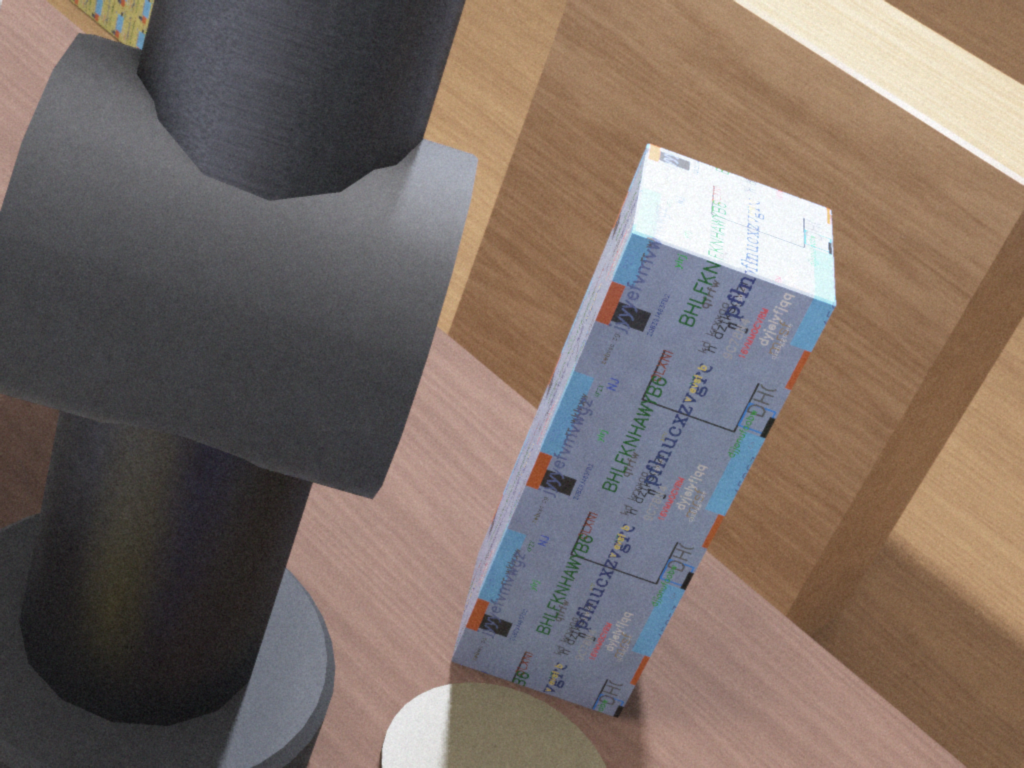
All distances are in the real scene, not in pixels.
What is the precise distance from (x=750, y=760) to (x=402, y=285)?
311 millimetres

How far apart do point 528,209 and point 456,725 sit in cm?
135.4

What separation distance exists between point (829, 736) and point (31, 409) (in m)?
0.360

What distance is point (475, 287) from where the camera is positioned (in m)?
2.001

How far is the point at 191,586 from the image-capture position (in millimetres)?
479

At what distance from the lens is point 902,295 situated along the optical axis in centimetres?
161.4

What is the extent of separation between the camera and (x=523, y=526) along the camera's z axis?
584mm

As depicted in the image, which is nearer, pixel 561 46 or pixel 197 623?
pixel 197 623

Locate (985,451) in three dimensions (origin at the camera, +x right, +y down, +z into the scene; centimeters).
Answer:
(73.8, 10.5, 248.6)

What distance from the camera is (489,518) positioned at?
2.309ft

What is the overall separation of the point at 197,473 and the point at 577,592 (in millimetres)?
193

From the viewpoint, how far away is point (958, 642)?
2.088m

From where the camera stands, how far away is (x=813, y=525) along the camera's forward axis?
5.785 ft

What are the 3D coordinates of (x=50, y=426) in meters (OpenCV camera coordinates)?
(-0.192, 0.018, 0.663)

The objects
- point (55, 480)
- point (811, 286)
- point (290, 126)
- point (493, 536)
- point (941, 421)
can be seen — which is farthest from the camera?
point (941, 421)

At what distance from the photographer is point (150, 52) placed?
0.417 m

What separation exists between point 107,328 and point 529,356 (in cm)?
156.8

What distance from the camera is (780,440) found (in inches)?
69.33

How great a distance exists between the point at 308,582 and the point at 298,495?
16.1 centimetres

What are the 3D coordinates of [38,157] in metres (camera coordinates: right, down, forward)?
(-0.119, -0.057, 0.401)

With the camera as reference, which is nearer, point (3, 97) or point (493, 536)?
point (493, 536)

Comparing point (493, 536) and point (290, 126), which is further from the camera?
point (493, 536)

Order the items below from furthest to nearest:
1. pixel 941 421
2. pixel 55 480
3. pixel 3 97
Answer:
pixel 941 421 > pixel 3 97 > pixel 55 480
